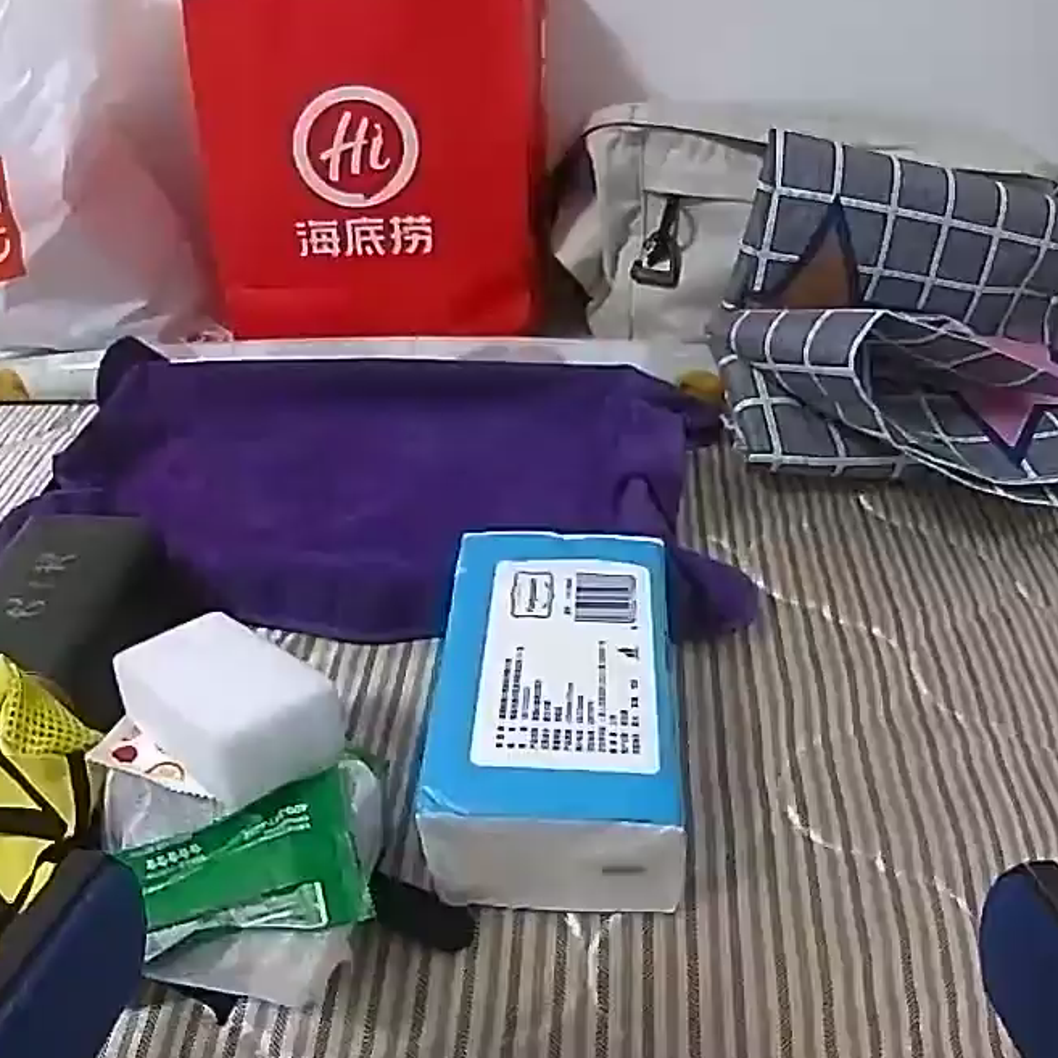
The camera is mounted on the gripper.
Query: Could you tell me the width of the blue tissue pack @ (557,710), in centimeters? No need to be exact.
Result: 9 cm.
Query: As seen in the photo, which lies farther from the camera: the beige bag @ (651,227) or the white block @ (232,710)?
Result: The beige bag.
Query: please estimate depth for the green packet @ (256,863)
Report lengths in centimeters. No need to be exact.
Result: 31 cm.
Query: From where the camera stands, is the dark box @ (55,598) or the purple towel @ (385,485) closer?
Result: The dark box.
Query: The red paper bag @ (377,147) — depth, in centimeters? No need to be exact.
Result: 60 cm.
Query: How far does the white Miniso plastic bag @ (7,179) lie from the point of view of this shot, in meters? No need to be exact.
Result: 0.56 m.
